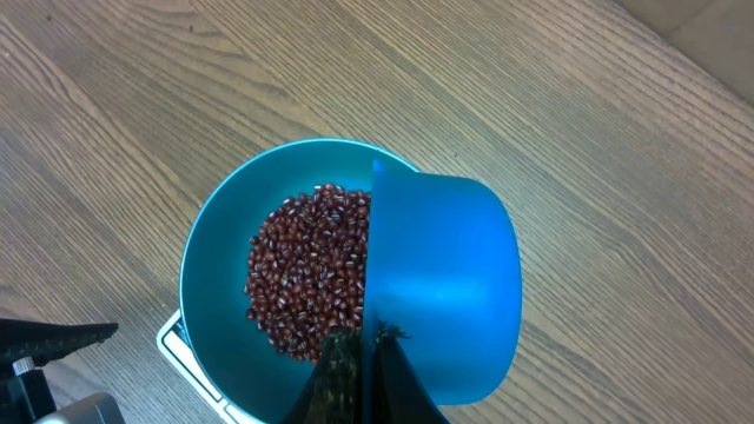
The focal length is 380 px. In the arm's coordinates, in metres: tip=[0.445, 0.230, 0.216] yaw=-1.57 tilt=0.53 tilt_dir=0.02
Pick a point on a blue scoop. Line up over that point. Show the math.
Blue scoop: pixel (442, 283)
Going straight down, the gripper lands at: (377, 280)
Gap right in the image ~ 0.016 m
Gap up in the image ~ 0.018 m
Image right, in the arm's axes = (cos(yaw), sin(yaw)) = (cos(-1.57), sin(-1.57)) = (0.001, -1.000)
Image up, in the arm's axes = (-sin(yaw), cos(yaw)) = (1.000, 0.001)
Move = gap right * image right + gap up * image up = 0.016 * (0.001, -1.000) + 0.018 * (1.000, 0.001) = (0.018, -0.016) m
Goal = tip + move = (0.445, 0.230) + (0.018, -0.016) = (0.463, 0.214) m
Length of the move = sqrt(0.018**2 + (-0.016)**2) = 0.024 m
Lined up to begin with (within 0.02 m)? 0.024 >= 0.02, so no
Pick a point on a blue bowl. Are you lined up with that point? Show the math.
Blue bowl: pixel (206, 283)
Going straight down, the gripper lands at: (377, 280)
Gap right in the image ~ -0.106 m
Gap up in the image ~ 0.004 m
Image right, in the arm's axes = (cos(yaw), sin(yaw)) = (cos(-1.57), sin(-1.57)) = (0.001, -1.000)
Image up, in the arm's axes = (-sin(yaw), cos(yaw)) = (1.000, 0.001)
Move = gap right * image right + gap up * image up = -0.106 * (0.001, -1.000) + 0.004 * (1.000, 0.001) = (0.004, 0.106) m
Goal = tip + move = (0.445, 0.230) + (0.004, 0.106) = (0.449, 0.336) m
Length of the move = sqrt(0.004**2 + 0.106**2) = 0.106 m
Lined up (within 0.02 m)? 0.106 >= 0.02, so no
